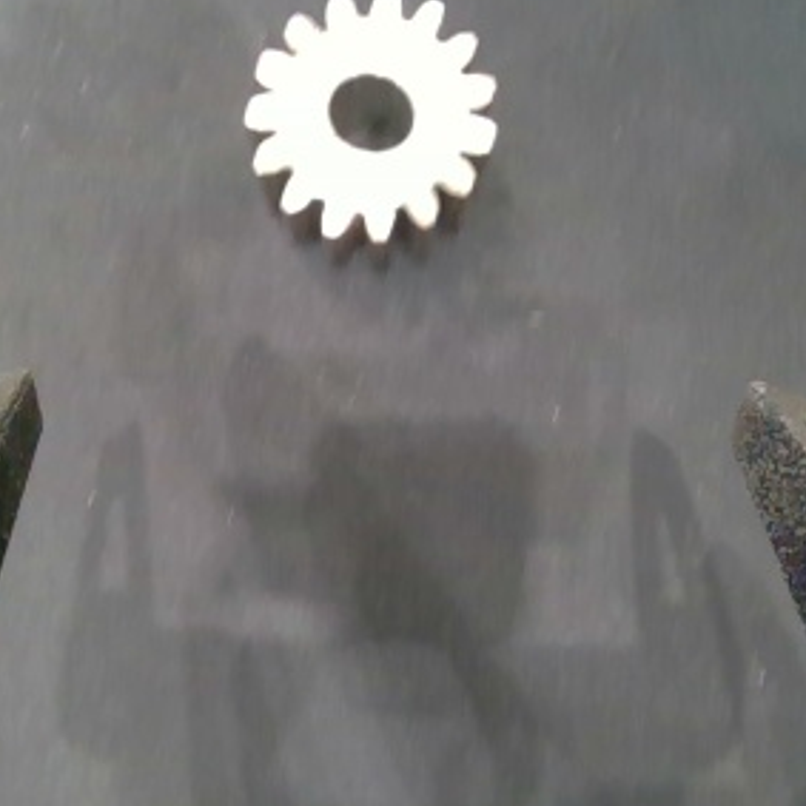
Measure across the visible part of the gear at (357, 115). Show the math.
Real size ≈ 3.9 cm
Edges: (246, 115), (479, 115)
Size in pixels = 479 − 246 = 233 px
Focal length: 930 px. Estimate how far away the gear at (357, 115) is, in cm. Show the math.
Depth = focal length × real size / size in pixels = 930 × 3.9 / 233 = 15.6 cm
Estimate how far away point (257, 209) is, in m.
0.180
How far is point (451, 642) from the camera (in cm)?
17.7
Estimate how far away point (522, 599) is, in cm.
17.7
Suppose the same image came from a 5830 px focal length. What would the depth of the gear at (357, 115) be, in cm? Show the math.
Depth = focal length × real size / size in pixels = 5830 × 3.9 / 233 = 97.6 cm
